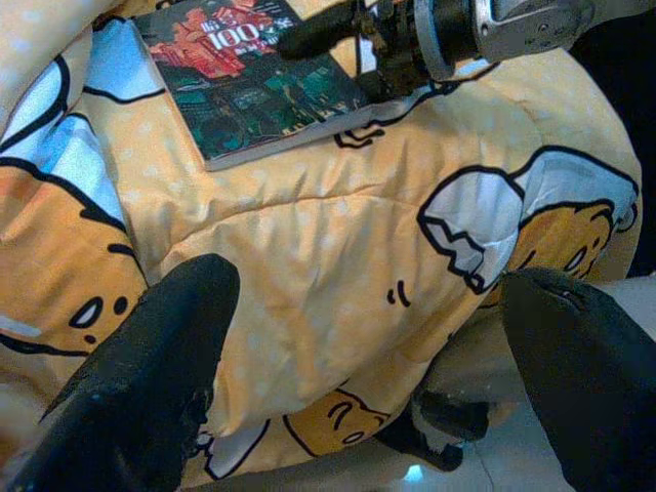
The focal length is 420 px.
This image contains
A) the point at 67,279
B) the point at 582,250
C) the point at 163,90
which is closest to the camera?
the point at 67,279

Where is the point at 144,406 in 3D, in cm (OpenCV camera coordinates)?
(-2.7, 2.3, 6.0)

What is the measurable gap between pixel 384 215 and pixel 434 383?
247 millimetres

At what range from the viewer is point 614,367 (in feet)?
0.216

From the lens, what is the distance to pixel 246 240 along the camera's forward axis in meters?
0.291

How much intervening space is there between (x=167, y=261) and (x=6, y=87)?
0.142m

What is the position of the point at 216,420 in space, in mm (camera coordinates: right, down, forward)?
(-90, 136, 325)

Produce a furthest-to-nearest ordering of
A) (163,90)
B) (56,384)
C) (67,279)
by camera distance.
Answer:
(163,90)
(56,384)
(67,279)

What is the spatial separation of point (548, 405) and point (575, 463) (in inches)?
0.42

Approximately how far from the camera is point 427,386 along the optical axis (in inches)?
19.27

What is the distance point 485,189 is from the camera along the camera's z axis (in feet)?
1.165

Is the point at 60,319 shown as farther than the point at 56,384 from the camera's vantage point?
No

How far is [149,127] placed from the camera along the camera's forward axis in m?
0.312

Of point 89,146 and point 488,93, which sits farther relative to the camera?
point 488,93

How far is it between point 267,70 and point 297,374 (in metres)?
0.257

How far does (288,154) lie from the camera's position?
319mm

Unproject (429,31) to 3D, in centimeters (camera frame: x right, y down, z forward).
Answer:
(6.3, -14.1, 27.2)

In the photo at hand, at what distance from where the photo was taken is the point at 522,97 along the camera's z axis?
1.270 feet

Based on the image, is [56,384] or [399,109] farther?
[399,109]

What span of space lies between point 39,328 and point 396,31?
304mm

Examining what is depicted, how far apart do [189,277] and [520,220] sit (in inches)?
14.30

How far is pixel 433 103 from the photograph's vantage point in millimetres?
364

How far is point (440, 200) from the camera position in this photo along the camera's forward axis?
346mm
